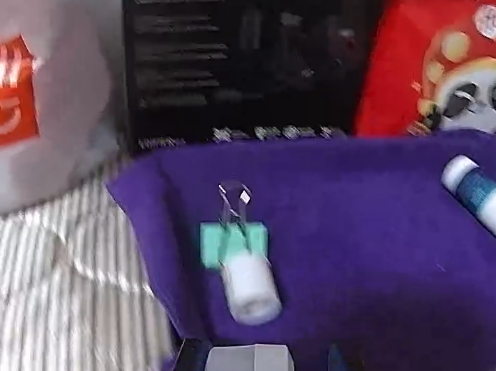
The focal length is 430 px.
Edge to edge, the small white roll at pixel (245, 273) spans 28 mm.
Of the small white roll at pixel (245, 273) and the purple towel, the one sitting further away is the purple towel.
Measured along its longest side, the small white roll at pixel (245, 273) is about 44 mm.
